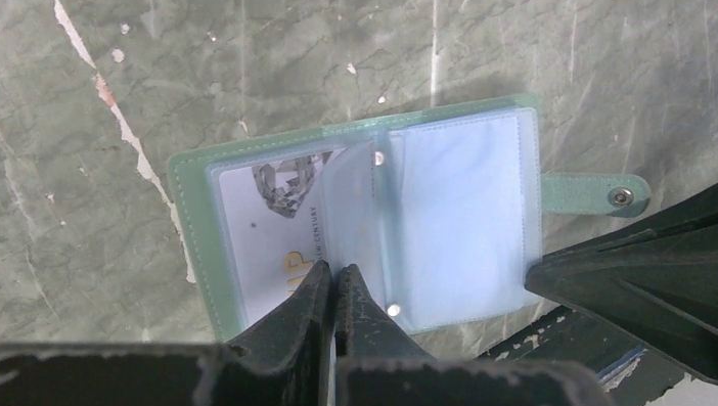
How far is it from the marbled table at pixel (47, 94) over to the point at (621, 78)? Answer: 25 centimeters.
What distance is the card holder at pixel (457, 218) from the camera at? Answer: 19 centimeters.
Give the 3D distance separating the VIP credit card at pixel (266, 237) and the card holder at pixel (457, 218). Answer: 8 centimeters.
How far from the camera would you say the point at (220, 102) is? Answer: 16 centimeters.
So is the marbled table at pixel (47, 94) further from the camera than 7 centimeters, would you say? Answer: Yes.
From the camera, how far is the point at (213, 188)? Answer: 16 centimeters.
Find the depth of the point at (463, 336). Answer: 23 centimeters.
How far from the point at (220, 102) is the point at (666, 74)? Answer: 23 centimeters.
